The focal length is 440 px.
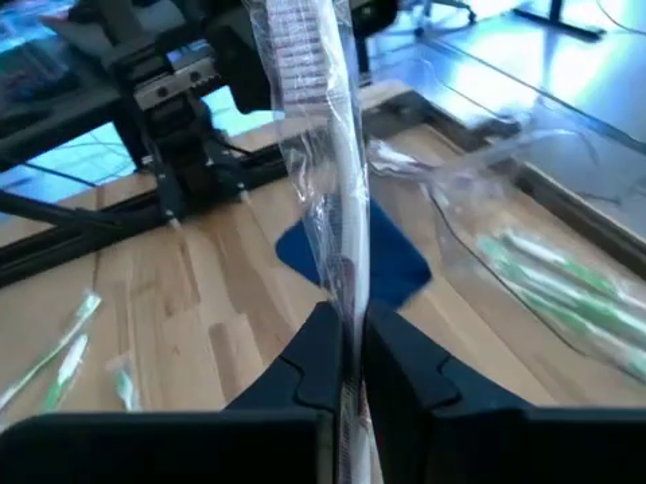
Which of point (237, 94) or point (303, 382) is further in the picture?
point (237, 94)

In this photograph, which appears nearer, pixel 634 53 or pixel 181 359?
pixel 181 359

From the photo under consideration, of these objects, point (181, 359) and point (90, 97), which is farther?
point (90, 97)

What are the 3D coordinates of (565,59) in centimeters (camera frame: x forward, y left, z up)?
(259.2, -143.9, 108.2)

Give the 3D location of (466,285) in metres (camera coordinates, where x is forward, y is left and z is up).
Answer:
(0.449, -0.146, -0.045)

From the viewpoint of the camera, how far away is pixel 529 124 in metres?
0.464

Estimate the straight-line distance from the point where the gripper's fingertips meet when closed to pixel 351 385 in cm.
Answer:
1.9

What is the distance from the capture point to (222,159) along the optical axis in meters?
0.637

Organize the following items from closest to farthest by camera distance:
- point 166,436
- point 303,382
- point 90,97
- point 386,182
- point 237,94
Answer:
point 166,436 → point 303,382 → point 237,94 → point 386,182 → point 90,97

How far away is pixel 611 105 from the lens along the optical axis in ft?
7.073

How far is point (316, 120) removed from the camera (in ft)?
0.335

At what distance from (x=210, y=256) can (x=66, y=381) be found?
0.686ft

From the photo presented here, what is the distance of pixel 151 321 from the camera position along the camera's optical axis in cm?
49.2

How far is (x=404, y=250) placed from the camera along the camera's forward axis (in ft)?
1.595

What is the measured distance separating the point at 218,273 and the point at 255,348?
5.08 inches

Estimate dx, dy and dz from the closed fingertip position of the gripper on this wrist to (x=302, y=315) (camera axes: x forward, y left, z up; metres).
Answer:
(0.352, 0.030, -0.059)

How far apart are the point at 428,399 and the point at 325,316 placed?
36 mm

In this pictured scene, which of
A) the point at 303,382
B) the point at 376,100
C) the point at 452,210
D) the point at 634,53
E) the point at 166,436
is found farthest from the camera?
the point at 634,53

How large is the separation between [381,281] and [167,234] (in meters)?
0.317

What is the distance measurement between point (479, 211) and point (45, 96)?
0.915 meters

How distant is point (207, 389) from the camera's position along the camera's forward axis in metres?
0.416

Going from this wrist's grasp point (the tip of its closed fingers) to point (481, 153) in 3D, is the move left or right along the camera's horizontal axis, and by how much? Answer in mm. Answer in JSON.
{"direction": "right", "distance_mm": 148}

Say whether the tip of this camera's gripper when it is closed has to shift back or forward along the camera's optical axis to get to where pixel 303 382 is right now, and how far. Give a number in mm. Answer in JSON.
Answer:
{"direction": "back", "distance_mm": 45}

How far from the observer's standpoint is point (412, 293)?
0.454m

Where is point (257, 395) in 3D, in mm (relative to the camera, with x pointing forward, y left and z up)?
(61, 9, -22)

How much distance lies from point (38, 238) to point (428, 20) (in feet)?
11.627

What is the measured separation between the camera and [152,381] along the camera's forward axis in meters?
0.433
